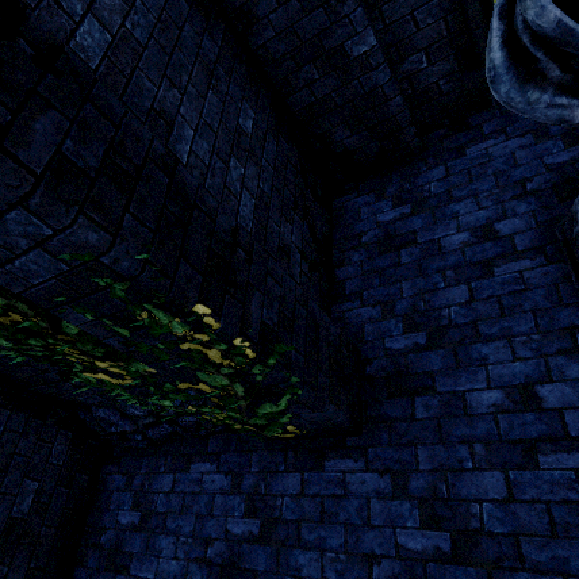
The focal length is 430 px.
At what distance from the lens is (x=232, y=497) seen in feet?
12.8

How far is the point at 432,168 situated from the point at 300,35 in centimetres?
190

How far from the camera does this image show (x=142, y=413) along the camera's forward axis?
4298 mm

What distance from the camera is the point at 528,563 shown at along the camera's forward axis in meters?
2.72

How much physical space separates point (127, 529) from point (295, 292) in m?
3.20

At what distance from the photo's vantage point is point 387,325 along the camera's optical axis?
4.04 m

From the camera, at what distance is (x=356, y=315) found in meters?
4.26

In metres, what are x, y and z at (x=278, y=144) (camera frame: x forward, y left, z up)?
(4.31, 0.14, 1.44)

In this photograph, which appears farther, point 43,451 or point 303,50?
point 43,451

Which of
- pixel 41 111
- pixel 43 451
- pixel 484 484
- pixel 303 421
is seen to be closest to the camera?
pixel 41 111

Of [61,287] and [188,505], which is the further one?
[188,505]

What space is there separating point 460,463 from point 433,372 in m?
0.70

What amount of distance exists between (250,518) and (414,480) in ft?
4.72

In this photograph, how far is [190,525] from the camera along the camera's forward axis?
156 inches

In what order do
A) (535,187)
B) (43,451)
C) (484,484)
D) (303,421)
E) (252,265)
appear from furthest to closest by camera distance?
(43,451), (535,187), (303,421), (484,484), (252,265)

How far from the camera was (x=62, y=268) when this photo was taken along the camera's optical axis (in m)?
1.89

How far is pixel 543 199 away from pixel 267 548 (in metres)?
3.68

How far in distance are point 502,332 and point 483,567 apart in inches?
63.1

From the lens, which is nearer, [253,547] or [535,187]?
[253,547]

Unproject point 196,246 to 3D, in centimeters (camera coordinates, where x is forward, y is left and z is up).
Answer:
(230, 51, 23)

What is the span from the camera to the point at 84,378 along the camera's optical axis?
2950mm

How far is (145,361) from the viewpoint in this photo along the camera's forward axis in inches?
107

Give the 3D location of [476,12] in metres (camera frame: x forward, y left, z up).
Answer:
(3.94, -1.56, 2.35)
